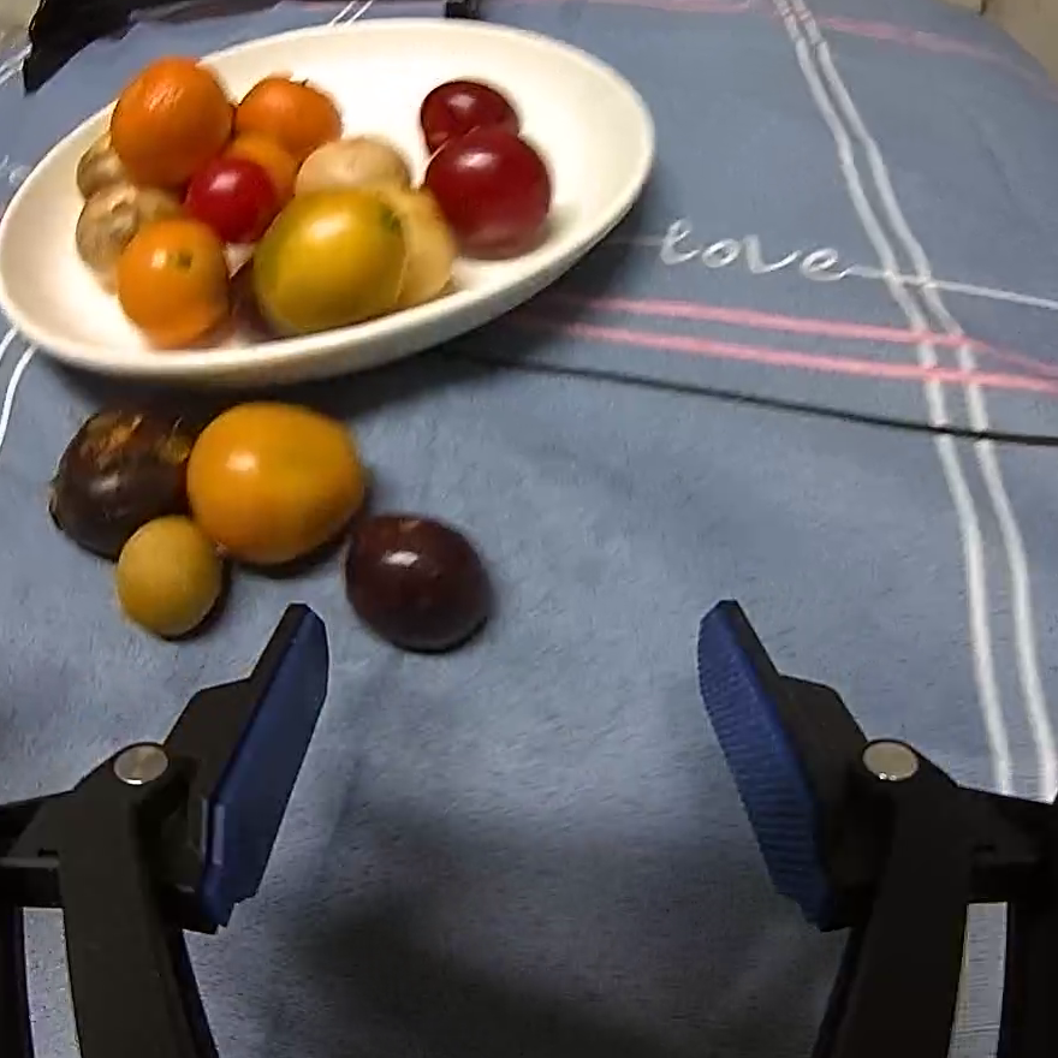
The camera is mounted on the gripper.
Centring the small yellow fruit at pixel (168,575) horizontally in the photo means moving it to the right.
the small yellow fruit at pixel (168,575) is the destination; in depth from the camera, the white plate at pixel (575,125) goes closer
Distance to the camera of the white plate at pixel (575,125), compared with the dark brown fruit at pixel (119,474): farther.
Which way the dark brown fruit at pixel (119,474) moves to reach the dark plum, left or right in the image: right.
